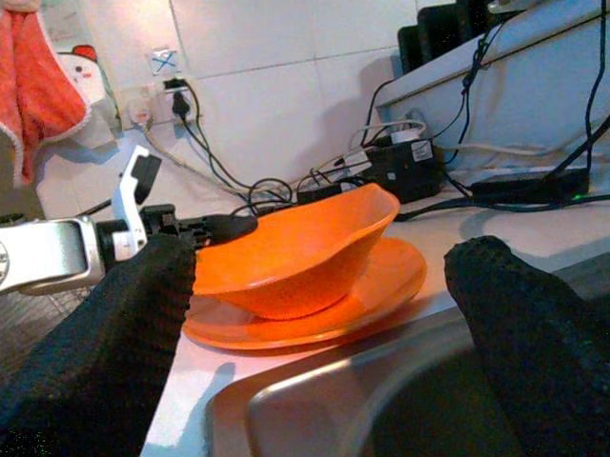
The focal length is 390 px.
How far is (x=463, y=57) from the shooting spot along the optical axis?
1.898ft

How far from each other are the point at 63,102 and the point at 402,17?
2.391ft

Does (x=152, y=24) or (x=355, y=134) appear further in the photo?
(x=355, y=134)

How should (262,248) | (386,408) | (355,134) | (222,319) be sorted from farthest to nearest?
1. (355,134)
2. (262,248)
3. (222,319)
4. (386,408)

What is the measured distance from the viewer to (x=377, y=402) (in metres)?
0.20

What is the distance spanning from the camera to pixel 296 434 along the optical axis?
17.8 centimetres

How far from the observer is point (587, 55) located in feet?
1.38

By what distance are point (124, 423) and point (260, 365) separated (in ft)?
0.63

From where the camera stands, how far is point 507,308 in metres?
0.07

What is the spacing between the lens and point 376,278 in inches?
12.91

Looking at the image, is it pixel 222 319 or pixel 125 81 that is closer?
pixel 222 319

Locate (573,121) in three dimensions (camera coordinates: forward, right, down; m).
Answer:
(0.445, 0.312, -0.119)

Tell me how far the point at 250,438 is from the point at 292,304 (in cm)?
10.3

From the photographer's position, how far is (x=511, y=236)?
1.245 ft

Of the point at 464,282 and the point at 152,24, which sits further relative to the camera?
the point at 152,24

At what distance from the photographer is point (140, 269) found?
0.253ft

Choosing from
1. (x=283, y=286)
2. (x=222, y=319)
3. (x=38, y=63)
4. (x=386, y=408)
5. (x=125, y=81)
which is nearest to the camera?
(x=386, y=408)

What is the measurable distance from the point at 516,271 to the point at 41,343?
87 millimetres

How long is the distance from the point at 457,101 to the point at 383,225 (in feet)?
1.57

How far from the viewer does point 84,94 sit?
0.66m

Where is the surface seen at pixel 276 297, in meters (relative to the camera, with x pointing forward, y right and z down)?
(0.260, -0.020, 0.051)

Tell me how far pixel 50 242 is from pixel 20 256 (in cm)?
2.1

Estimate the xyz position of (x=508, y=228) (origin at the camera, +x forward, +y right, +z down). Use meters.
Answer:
(0.408, 0.217, 0.005)
